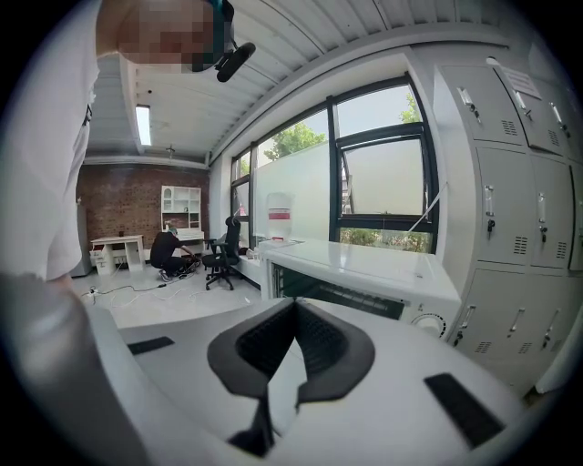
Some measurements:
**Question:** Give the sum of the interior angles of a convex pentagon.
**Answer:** The interior angles of a convex pentagon add up to 540 degrees.

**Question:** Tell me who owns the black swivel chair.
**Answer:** The photo doesn't show who owns the chair, so I can't tell.

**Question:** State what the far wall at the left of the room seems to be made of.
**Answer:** It seems to be made of reddish-brown brick.

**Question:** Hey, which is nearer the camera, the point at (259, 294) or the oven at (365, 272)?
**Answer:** The oven at (365, 272) is nearer.

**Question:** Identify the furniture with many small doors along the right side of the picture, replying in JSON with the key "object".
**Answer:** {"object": "lockers"}

